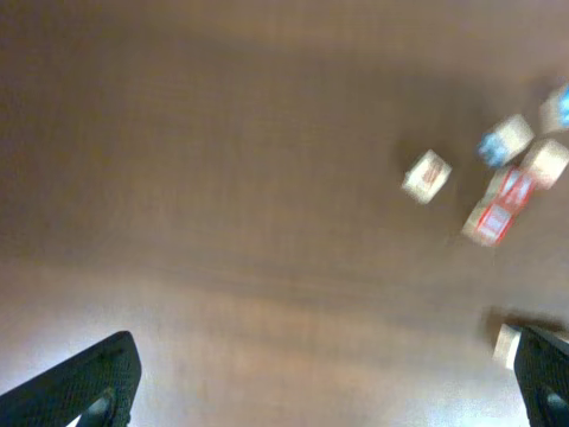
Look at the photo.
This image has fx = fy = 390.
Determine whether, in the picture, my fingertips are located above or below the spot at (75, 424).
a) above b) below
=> a
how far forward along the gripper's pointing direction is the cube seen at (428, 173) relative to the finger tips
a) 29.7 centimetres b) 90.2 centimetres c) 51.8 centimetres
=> a
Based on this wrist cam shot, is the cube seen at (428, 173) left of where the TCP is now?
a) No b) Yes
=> a
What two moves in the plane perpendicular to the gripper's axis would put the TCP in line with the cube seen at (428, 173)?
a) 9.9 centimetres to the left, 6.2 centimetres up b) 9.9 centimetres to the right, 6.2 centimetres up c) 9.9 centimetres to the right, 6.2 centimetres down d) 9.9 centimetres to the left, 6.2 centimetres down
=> c
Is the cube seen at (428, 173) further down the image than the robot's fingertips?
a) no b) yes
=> a
